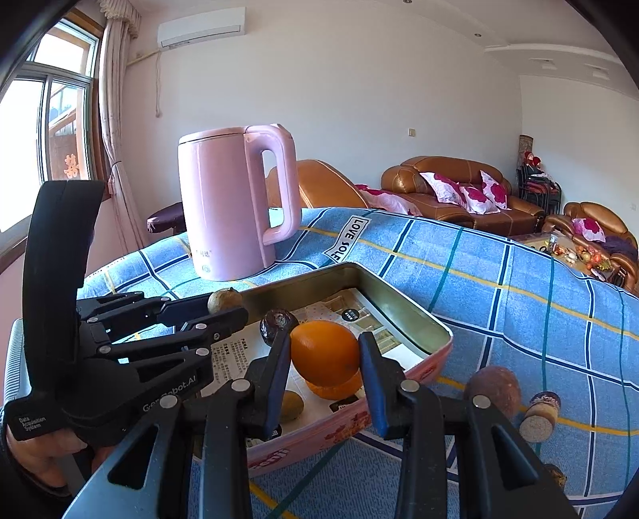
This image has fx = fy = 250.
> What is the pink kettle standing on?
The blue plaid cloth
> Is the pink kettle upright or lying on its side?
Upright
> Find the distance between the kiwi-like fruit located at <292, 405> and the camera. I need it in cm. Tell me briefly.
The kiwi-like fruit located at <292, 405> has a depth from the camera of 15.3 cm.
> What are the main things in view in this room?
A pink kettle, a tray with round fruit, a blue plaid cloth, brown sofas with cushions, a window with a curtain, a wall air conditioner and a black gripper.
